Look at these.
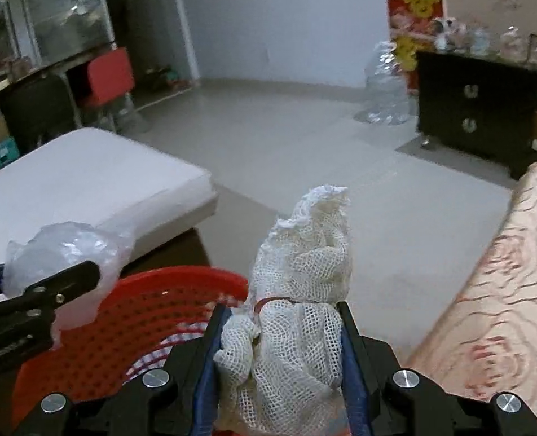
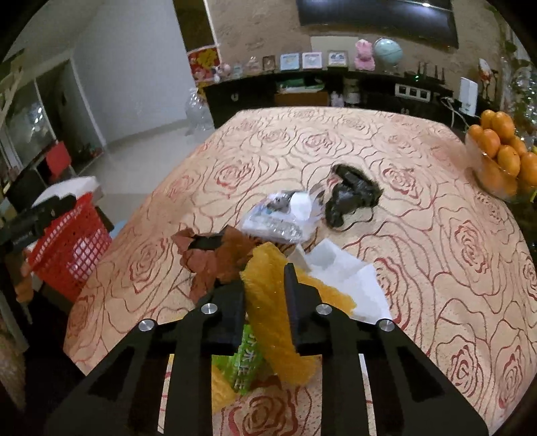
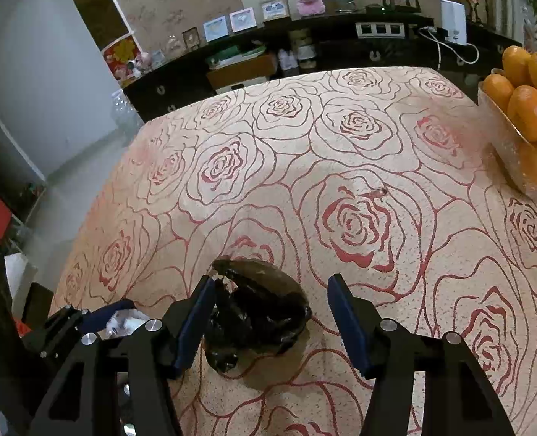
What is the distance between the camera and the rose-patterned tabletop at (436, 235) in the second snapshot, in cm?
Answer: 17.9 cm
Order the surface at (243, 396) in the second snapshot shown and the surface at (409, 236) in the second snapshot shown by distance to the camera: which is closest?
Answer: the surface at (243, 396) in the second snapshot shown
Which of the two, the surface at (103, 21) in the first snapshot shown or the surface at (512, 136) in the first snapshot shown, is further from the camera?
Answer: the surface at (103, 21) in the first snapshot shown
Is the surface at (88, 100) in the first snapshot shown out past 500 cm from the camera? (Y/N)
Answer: N
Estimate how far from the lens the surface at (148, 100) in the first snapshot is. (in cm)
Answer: 355.2 cm
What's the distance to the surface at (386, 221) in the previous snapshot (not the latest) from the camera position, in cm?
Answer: 20.9 cm
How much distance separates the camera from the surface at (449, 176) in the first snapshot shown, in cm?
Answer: 119.6 cm
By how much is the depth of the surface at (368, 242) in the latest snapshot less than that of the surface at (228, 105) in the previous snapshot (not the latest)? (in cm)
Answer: 114.4 cm
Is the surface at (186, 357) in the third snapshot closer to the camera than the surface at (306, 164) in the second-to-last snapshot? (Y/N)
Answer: Y
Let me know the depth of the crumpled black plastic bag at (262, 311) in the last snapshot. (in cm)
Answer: 11.9 cm
